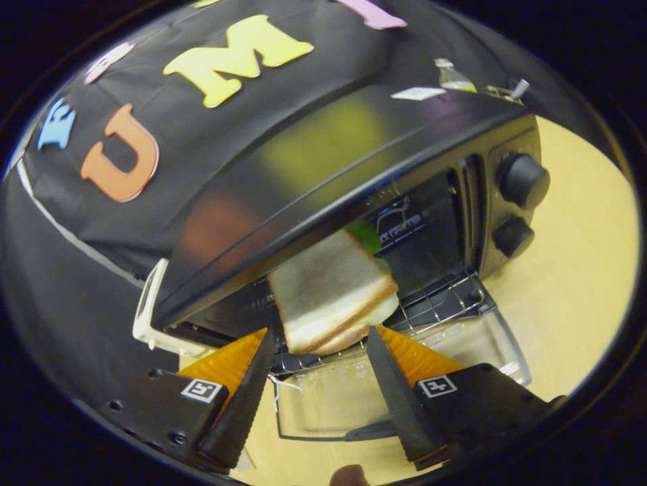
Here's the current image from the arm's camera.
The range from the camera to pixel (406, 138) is eight centimetres.
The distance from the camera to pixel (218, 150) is forty-nine centimetres.
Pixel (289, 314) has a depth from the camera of sixteen centimetres.
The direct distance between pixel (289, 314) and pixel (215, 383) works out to nine centimetres.
